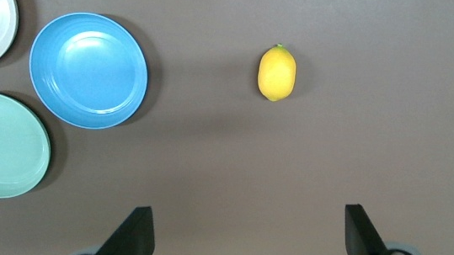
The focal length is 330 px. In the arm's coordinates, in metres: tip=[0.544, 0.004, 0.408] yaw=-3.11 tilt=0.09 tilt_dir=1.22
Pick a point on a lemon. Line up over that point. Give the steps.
Lemon: pixel (278, 64)
Spot straight below the gripper: (269, 85)
Gap right in the picture ~ 0.014 m
Gap up in the picture ~ 0.033 m
Picture right, in the arm's axes = (cos(yaw), sin(yaw)) = (cos(-3.11), sin(-3.11)) = (-1.000, -0.032)
Picture up, in the arm's axes = (-sin(yaw), cos(yaw)) = (0.032, -1.000)
Move = gap right * picture right + gap up * picture up = 0.014 * (-1.000, -0.032) + 0.033 * (0.032, -1.000) = (-0.013, -0.033) m
New position = tip + move = (0.544, 0.004) + (-0.013, -0.033) = (0.531, -0.029) m
Length of the move = sqrt((-0.013)**2 + (-0.033)**2) = 0.035 m
Lined up before the move (within 0.02 m)? 0.035 >= 0.02, so no
